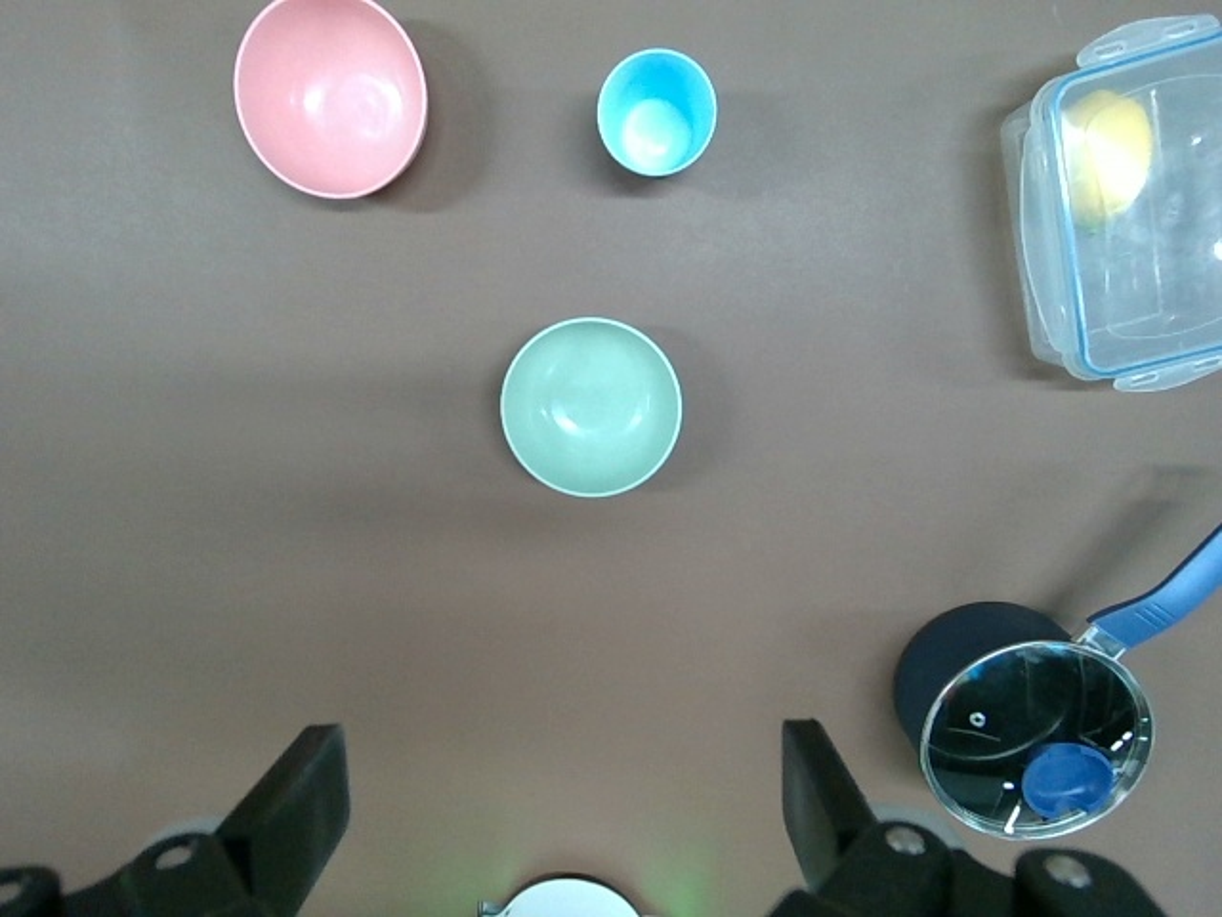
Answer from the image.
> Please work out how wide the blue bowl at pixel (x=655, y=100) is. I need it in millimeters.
83
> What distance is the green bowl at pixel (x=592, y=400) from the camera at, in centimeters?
59.1
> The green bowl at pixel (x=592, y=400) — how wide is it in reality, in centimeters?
13.8
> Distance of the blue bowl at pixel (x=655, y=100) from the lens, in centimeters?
54.0
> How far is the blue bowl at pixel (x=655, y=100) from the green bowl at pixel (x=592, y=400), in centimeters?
22.7
